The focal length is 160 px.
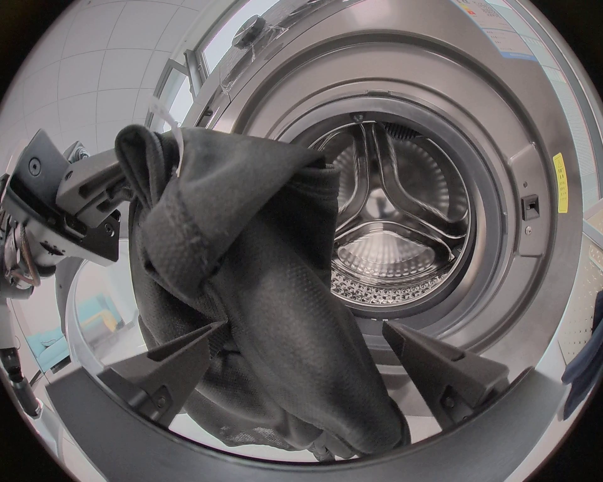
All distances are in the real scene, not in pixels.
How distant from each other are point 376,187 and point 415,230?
15.4 cm

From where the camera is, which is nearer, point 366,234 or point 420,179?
point 420,179

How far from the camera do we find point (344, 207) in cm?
45.8

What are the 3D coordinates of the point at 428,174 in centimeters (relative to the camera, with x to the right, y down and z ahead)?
(30.8, -16.0, 32.0)

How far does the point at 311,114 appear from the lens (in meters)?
0.14

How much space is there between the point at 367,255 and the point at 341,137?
14.04 inches

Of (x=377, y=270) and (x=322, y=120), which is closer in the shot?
(x=322, y=120)

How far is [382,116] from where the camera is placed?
0.389 feet

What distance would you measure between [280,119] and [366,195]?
29.8cm

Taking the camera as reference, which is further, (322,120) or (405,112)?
(322,120)

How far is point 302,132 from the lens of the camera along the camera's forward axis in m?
0.16

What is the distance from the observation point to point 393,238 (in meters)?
0.42

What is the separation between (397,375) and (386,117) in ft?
1.15

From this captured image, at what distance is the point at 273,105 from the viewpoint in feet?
0.55

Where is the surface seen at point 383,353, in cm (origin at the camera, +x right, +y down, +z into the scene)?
(12.6, 17.7, 20.6)

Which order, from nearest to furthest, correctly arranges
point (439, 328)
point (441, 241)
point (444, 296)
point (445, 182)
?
point (439, 328)
point (444, 296)
point (445, 182)
point (441, 241)

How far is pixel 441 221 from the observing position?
0.33m

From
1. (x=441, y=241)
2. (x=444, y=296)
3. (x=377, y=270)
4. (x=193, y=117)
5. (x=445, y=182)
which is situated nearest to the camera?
(x=444, y=296)

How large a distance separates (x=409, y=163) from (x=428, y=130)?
0.30m

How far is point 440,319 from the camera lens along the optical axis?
0.467 feet

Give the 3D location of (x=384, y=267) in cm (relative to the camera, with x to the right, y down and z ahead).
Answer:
(24.6, 8.1, 45.2)

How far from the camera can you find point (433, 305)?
184mm

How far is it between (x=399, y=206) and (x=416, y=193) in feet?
0.18
